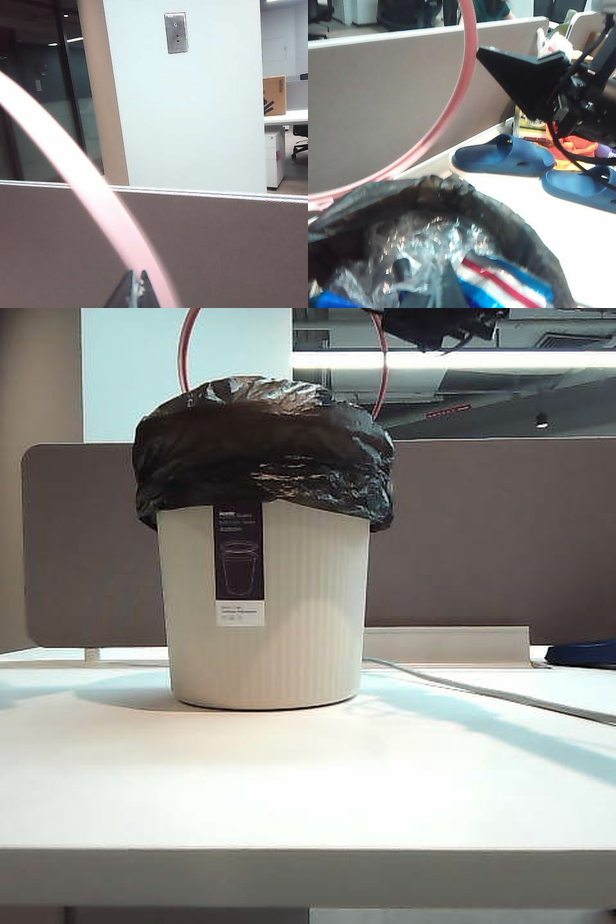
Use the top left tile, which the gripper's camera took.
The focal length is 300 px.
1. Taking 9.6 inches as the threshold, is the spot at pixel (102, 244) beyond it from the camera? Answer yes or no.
Yes
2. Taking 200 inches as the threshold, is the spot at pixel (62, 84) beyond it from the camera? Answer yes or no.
No
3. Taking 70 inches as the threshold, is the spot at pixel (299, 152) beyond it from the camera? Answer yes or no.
Yes
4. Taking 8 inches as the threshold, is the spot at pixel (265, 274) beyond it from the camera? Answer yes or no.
Yes
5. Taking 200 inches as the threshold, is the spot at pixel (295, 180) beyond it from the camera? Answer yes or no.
No
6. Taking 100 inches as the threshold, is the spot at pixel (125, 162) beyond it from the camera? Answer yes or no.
No
